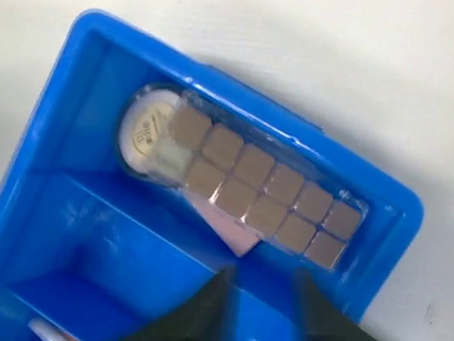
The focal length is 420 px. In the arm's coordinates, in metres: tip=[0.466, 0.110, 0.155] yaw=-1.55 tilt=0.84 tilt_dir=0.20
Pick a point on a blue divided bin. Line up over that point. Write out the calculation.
Blue divided bin: pixel (89, 248)
Where the gripper would land: (303, 245)
Error right in the image ≈ -0.161 m
Error up in the image ≈ -0.010 m
Image right, in the arm's axes = (cos(yaw), sin(yaw)) = (cos(-1.55), sin(-1.55)) = (0.021, -1.000)
Image up, in the arm's axes = (-sin(yaw), cos(yaw)) = (1.000, 0.021)
Move = error right × image right + error up × image up = -0.161 × (0.021, -1.000) + (-0.010) × (1.000, 0.021) = (-0.013, 0.161) m
New position = tip + move = (0.466, 0.110) + (-0.013, 0.161) = (0.453, 0.271) m
Distance to move = √((-0.013)² + 0.161²) = 0.162 m
Lined up before the move (within 0.02 m)? 0.162 ≥ 0.02, so no
